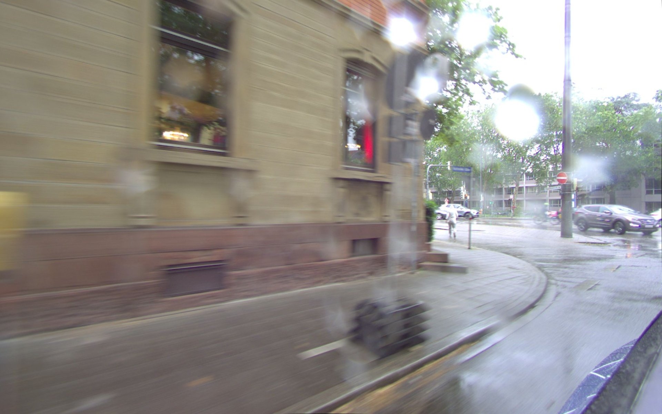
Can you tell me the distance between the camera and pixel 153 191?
4.05 meters

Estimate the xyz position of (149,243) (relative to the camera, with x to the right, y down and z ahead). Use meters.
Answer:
(-2.05, 0.45, 3.97)

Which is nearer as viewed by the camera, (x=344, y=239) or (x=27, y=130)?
(x=27, y=130)

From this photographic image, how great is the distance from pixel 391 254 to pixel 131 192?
454cm

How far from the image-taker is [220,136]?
457cm

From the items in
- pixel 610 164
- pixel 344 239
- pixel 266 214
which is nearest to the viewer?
pixel 266 214

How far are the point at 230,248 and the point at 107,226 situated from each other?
1.44m

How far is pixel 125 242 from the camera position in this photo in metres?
3.82

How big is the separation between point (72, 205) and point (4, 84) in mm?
1211

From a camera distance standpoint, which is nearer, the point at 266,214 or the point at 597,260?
the point at 266,214

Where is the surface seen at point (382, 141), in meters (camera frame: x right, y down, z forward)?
(1.09, -1.15, 6.68)

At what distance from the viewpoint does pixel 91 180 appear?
3671 millimetres

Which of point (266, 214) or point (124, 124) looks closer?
point (266, 214)

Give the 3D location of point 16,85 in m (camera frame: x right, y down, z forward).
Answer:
(-2.98, -1.09, 3.29)

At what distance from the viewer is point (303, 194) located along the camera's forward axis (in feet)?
17.9

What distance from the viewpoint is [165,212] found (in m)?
4.14

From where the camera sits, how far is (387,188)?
6683 millimetres

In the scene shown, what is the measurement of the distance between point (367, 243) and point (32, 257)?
483 cm

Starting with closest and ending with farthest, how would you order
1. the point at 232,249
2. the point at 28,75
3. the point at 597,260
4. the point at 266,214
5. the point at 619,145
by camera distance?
the point at 28,75
the point at 232,249
the point at 266,214
the point at 597,260
the point at 619,145

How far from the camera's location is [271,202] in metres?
5.07

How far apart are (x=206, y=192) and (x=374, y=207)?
3.23m

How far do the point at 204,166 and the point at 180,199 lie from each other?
52 centimetres

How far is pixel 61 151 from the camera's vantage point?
3.50 meters
